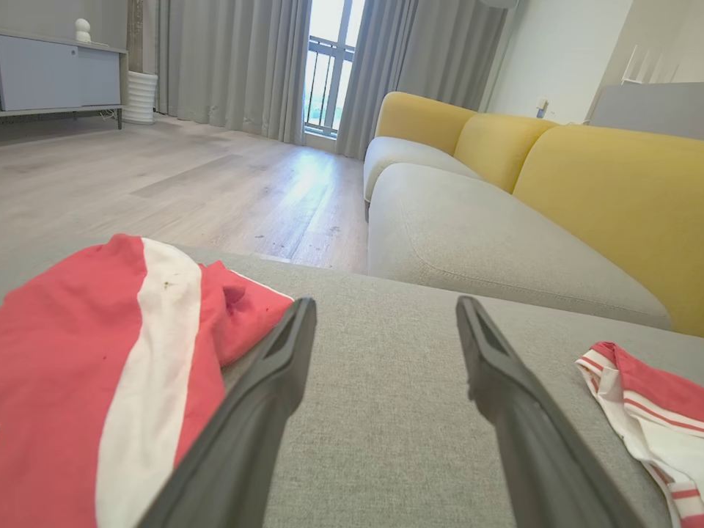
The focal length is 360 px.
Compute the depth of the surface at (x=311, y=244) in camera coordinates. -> 143.0 cm
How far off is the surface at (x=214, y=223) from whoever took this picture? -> 143.2 cm
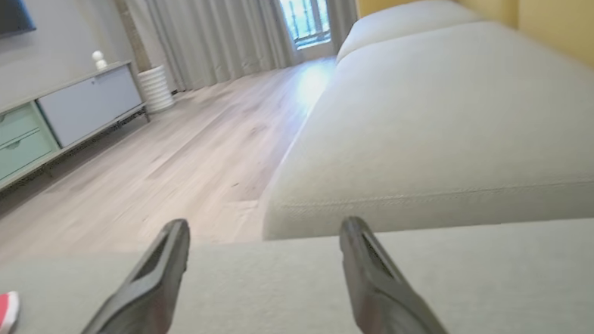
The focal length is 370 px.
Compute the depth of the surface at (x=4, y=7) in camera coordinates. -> 220.1 cm
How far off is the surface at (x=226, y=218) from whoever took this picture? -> 124.4 cm
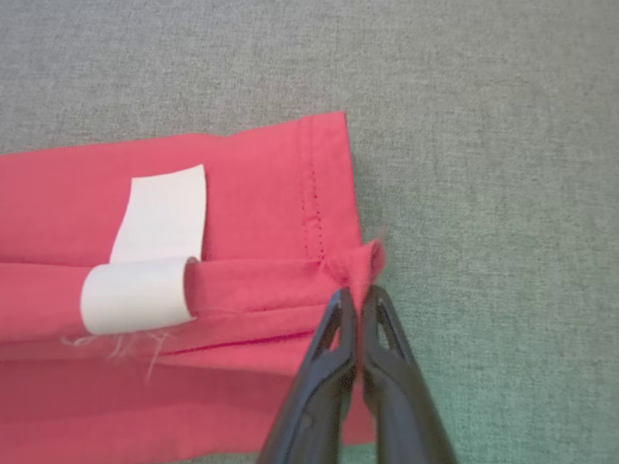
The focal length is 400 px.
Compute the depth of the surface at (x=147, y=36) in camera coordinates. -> 19.3 cm
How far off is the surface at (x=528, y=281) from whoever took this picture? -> 13.5 cm
